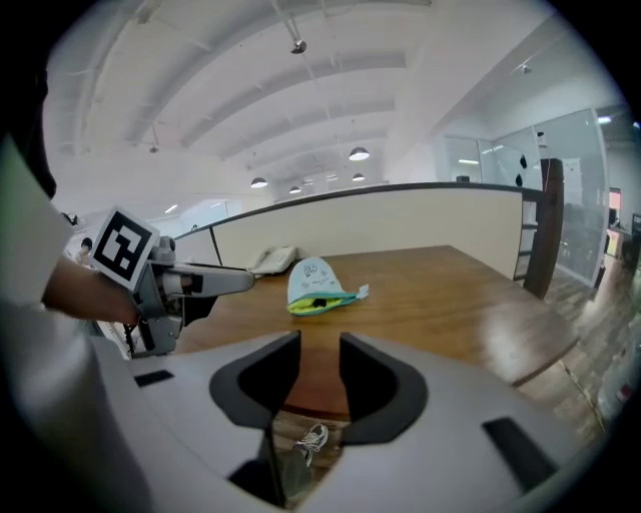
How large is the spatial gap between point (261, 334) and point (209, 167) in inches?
205.62

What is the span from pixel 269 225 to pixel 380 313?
641 mm

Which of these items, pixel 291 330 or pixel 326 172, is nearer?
pixel 291 330

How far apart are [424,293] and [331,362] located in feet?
0.846

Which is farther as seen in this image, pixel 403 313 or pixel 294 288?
pixel 294 288

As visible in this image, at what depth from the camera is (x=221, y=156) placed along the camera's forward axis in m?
3.434

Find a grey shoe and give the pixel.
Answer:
(312, 438)

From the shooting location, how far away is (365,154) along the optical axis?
326.4 centimetres

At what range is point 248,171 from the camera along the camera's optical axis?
4456 millimetres

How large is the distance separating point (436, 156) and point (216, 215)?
6.390 m

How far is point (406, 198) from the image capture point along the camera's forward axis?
567 millimetres

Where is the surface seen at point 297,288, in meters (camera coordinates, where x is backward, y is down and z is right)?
(-0.377, 0.081, -0.064)

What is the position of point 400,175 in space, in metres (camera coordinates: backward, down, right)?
(-3.665, -2.257, 2.161)

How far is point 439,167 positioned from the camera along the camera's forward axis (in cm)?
248.7

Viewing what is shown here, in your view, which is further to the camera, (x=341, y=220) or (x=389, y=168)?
(x=389, y=168)

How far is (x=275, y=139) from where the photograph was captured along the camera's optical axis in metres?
3.397

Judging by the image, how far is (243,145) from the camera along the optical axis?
130.14 inches

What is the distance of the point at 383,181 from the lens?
4.399 meters
